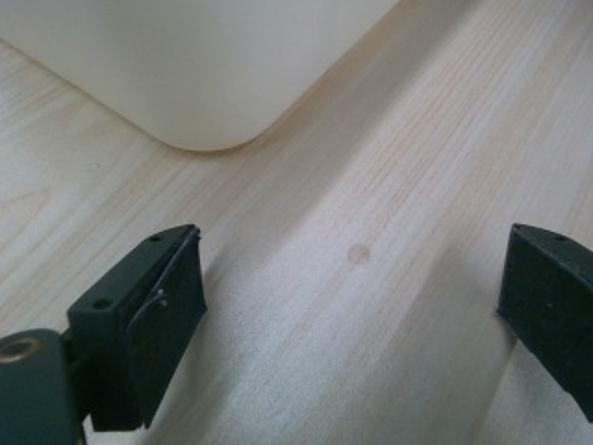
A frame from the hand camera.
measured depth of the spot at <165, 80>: 4.0 inches
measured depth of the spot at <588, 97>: 5.3 inches
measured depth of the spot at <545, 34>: 6.0 inches
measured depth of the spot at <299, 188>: 4.7 inches
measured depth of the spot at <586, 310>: 2.3 inches
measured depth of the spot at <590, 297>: 2.3 inches
